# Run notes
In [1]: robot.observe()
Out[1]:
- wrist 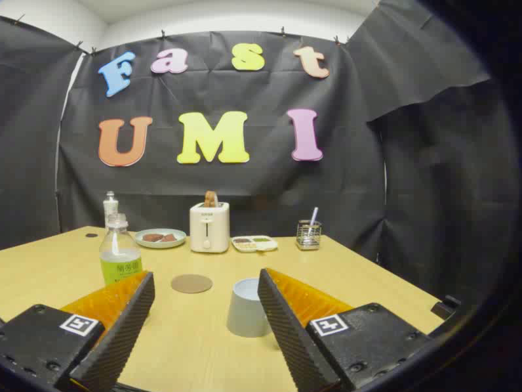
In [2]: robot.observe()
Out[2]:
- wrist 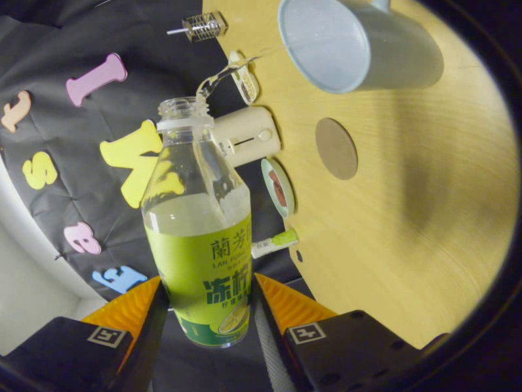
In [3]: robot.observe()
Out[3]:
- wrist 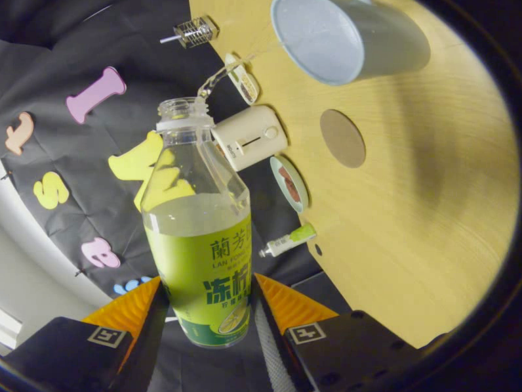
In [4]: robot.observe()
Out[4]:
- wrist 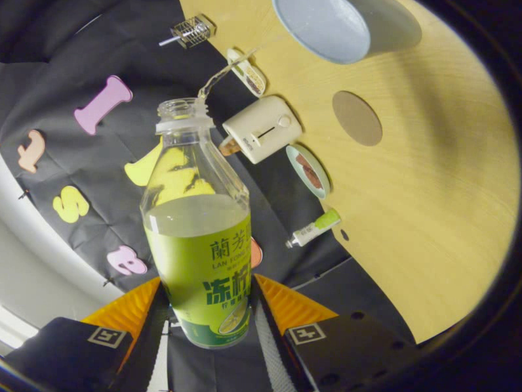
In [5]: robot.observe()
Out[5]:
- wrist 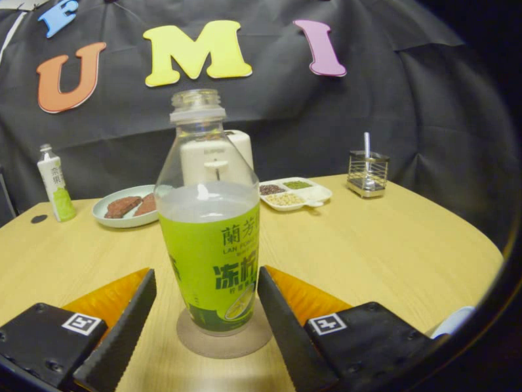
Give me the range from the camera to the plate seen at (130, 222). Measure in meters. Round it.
0.34
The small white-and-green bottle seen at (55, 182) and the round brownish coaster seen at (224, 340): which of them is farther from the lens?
small white-and-green bottle
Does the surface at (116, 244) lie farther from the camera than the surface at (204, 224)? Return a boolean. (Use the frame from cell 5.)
true
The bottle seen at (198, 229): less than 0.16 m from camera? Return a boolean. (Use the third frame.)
true
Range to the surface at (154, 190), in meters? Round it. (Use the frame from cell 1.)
0.91
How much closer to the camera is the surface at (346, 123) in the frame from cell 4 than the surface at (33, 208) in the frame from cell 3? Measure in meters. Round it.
0.24
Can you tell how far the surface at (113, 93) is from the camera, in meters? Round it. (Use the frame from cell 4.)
0.57
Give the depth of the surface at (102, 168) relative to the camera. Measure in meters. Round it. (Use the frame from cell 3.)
0.68
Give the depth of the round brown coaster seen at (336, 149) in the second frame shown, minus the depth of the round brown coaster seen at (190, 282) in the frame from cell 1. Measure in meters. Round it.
-0.08
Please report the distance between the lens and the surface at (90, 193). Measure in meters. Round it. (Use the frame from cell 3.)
0.70
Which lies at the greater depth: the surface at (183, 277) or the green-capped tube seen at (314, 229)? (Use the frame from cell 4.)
green-capped tube seen at (314, 229)
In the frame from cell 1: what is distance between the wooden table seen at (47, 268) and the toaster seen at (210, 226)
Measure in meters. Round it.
0.52
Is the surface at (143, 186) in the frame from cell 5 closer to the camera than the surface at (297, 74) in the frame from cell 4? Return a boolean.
false
